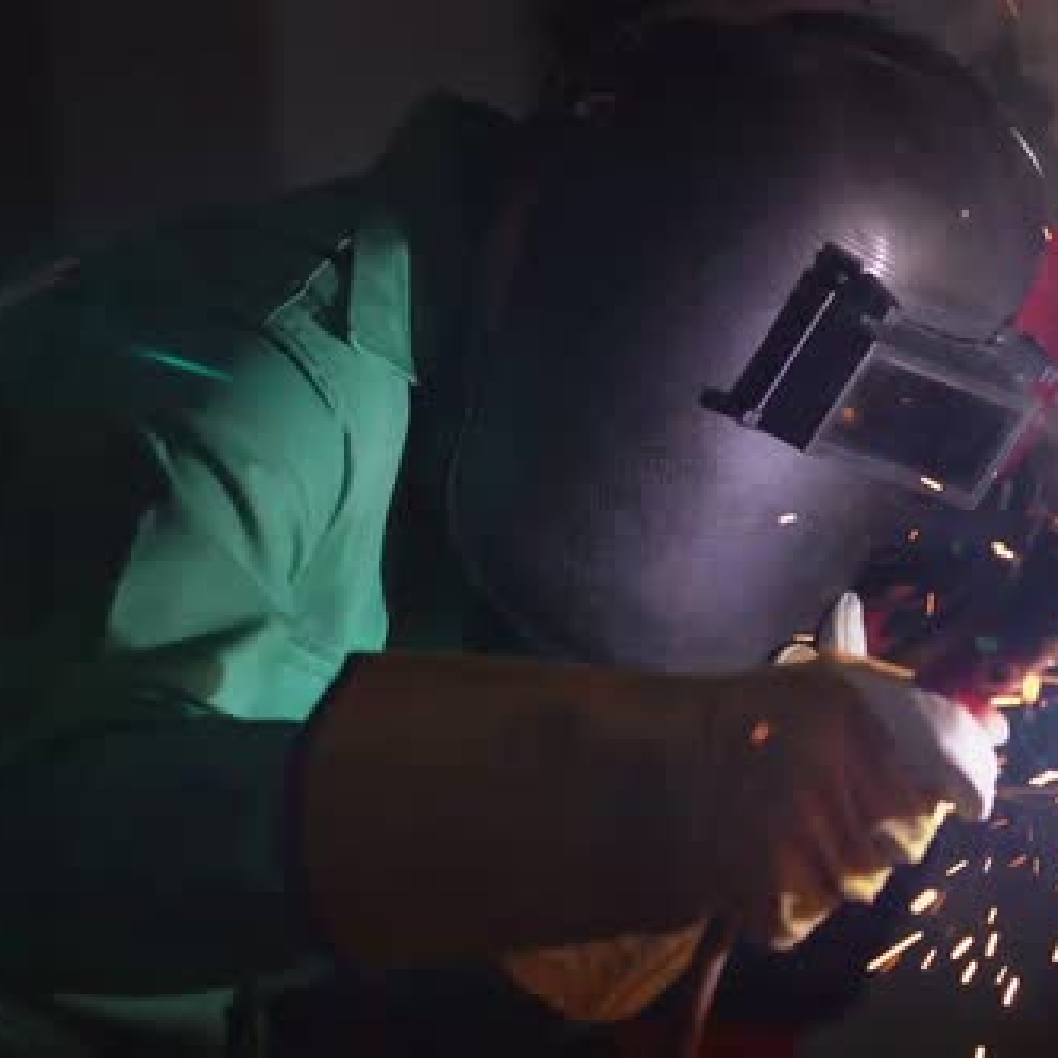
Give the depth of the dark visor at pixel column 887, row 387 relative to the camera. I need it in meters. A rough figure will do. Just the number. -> 1.10
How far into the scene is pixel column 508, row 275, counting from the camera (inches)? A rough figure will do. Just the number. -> 44
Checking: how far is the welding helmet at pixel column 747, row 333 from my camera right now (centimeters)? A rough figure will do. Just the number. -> 109
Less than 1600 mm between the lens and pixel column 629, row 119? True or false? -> true
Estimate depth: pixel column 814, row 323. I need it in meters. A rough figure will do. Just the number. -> 1.08
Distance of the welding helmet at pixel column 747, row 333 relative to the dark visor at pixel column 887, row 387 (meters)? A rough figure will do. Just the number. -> 0.07
